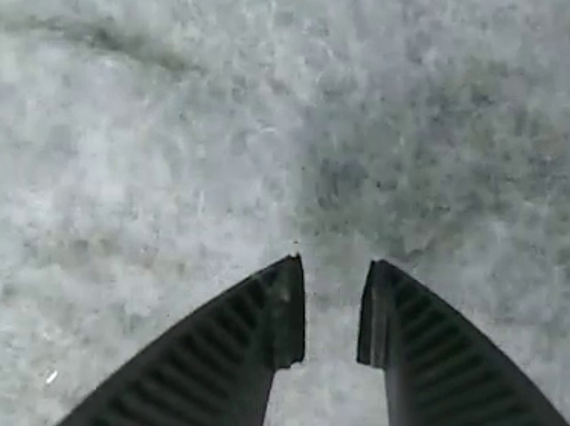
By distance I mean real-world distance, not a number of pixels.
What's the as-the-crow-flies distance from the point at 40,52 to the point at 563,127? Approx. 93 mm.
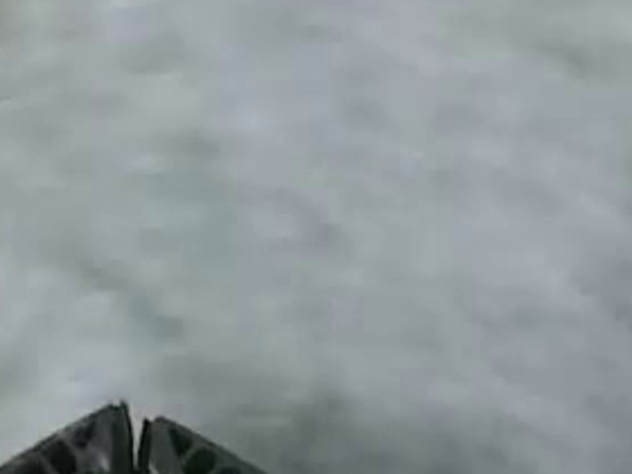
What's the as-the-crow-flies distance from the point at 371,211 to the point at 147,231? Approx. 37 mm.
